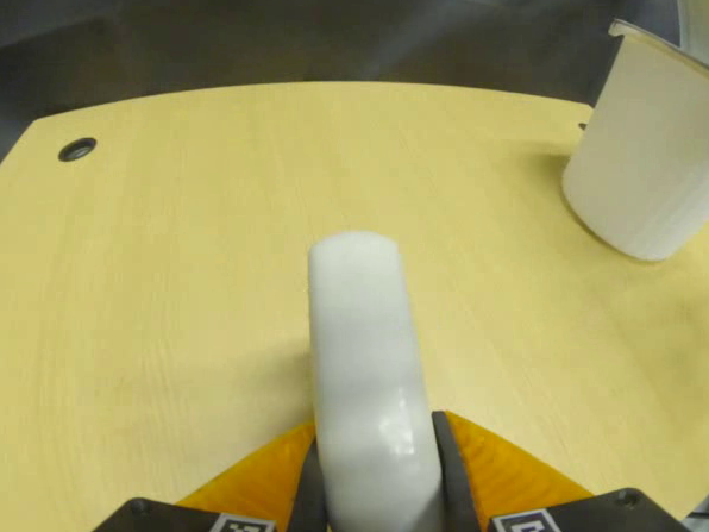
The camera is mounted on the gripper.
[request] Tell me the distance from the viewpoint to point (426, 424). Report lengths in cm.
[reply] 12.0 cm
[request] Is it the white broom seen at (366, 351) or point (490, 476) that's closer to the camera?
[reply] point (490, 476)
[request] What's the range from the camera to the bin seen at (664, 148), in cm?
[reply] 28.9 cm
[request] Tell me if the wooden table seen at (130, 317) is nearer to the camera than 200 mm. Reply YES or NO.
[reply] NO
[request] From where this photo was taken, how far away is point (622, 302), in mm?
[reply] 359 mm
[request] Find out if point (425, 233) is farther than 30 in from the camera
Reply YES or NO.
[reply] NO
